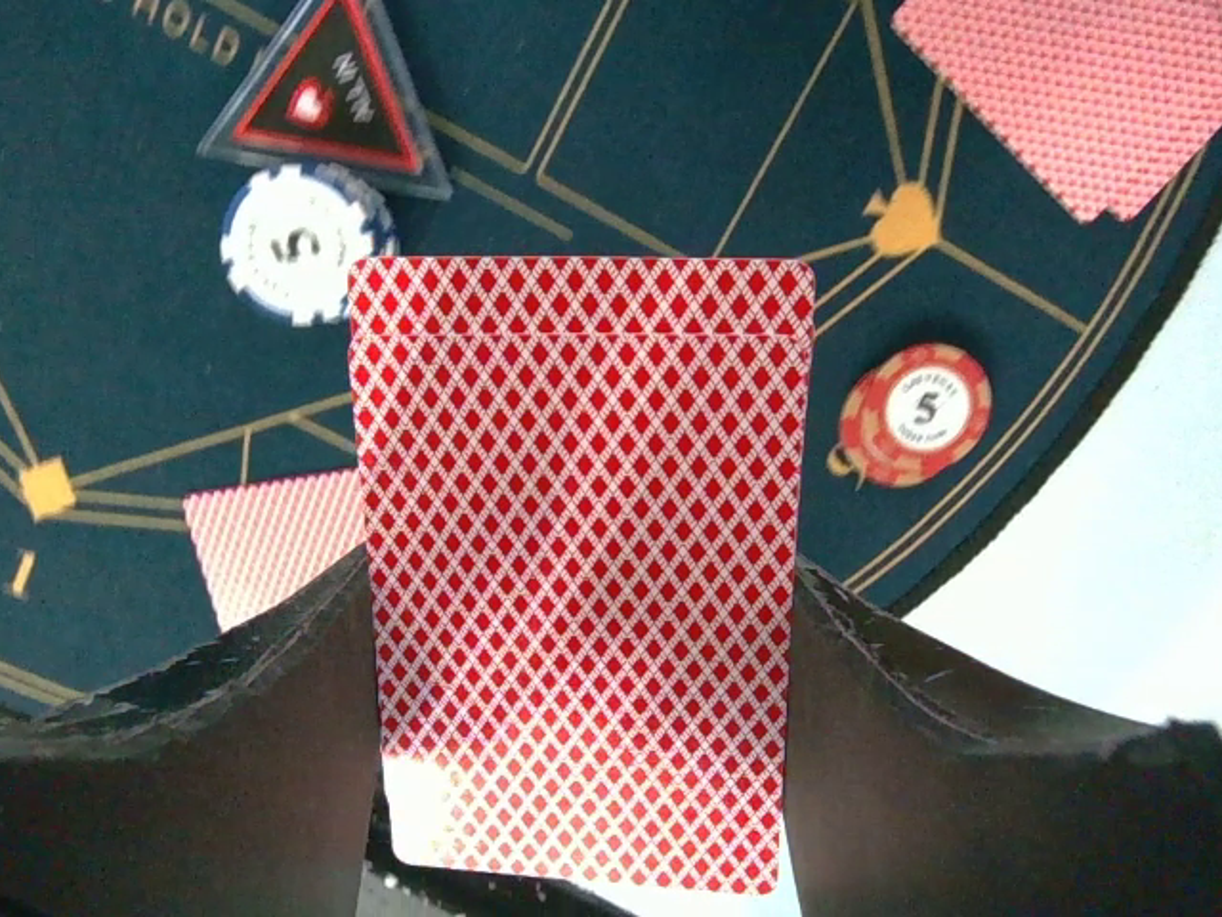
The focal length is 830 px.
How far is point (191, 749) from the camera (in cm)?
6.8
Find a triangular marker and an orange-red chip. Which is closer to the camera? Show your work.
Triangular marker: at (321, 106), depth: about 23.1 cm
Orange-red chip: at (919, 405), depth: about 25.8 cm
Depths: 23.1 < 25.8
Closer: triangular marker
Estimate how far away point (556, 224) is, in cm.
25.1
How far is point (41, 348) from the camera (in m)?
0.255
